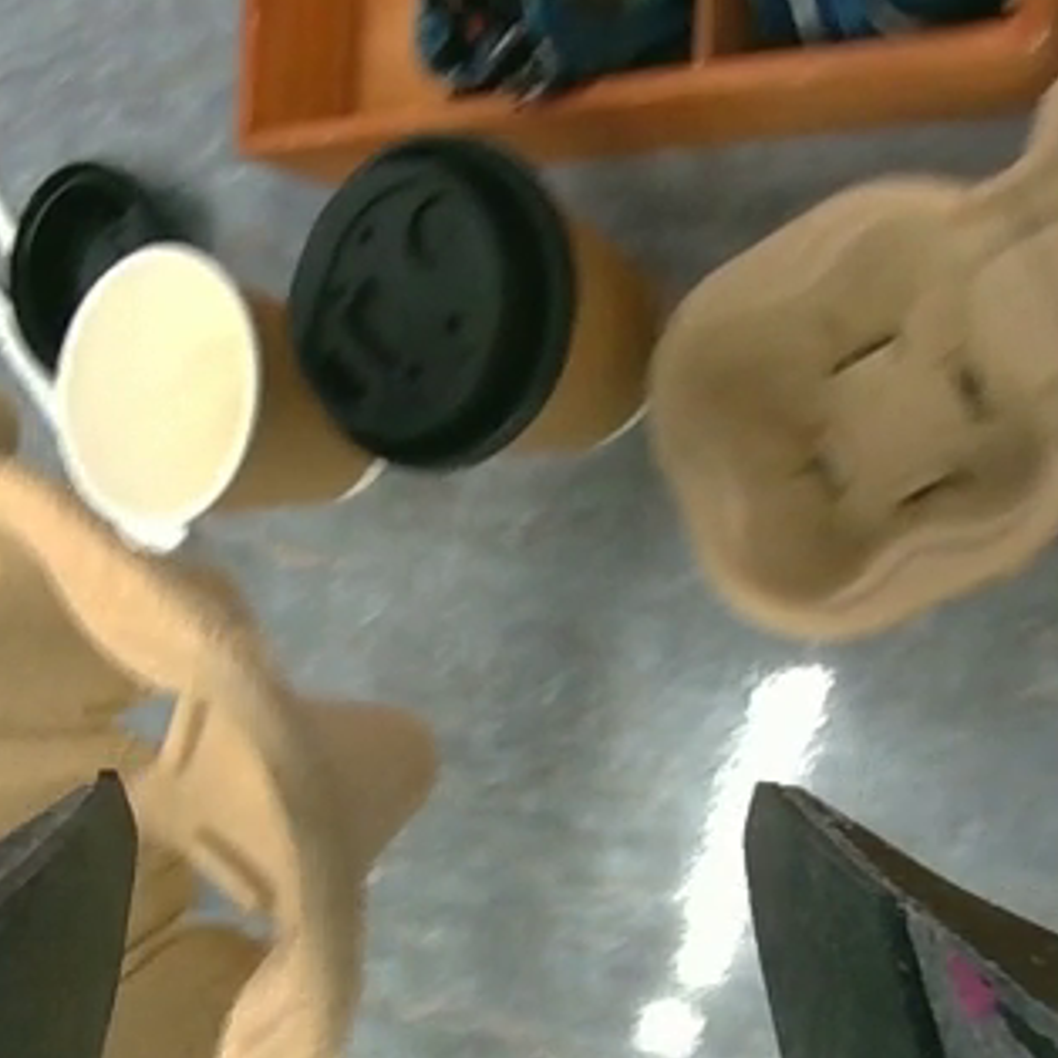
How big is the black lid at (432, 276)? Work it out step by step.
True size: about 8.5 cm
Edge pixels: (432, 139), (432, 466)
Apparent size = 466 - 139 = 327 px
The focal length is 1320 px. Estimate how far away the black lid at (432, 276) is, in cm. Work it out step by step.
Depth = focal length * true size / apparent size = 1320 * 8.5 / 327 = 34.3 cm
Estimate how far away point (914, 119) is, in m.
0.368
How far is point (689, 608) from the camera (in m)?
0.415
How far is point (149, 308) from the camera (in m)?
0.417
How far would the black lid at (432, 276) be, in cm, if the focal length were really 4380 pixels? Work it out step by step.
Depth = focal length * true size / apparent size = 4380 * 8.5 / 327 = 113.9 cm
